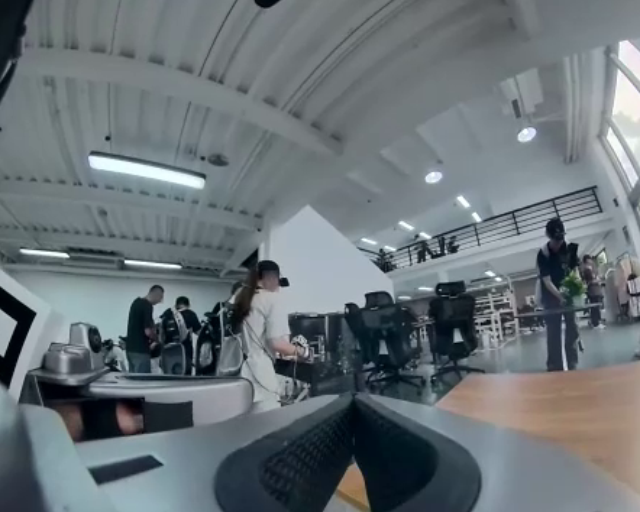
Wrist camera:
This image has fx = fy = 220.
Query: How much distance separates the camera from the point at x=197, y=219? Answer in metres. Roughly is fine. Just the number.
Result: 3.0
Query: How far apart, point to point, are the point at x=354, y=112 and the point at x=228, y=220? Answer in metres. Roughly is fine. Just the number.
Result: 2.3
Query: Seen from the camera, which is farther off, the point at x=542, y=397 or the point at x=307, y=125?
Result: point at x=307, y=125
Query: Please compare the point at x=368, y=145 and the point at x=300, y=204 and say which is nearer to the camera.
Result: point at x=368, y=145
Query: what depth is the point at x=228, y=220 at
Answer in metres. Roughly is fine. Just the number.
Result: 3.2
